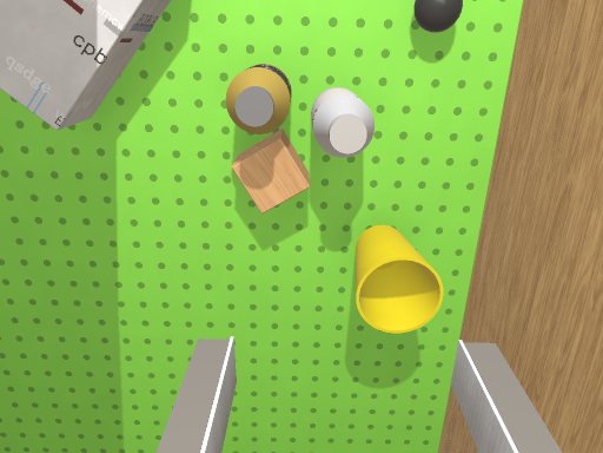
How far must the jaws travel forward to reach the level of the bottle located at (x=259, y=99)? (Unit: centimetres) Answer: about 27.1 cm
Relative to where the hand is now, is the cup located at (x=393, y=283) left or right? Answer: right
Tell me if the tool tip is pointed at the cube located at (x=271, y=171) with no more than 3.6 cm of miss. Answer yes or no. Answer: no
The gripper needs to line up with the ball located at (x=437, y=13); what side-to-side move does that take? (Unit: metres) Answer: 0.103 m to the right
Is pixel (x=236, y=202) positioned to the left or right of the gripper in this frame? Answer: left
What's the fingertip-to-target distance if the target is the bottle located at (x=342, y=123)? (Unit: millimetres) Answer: about 272 mm
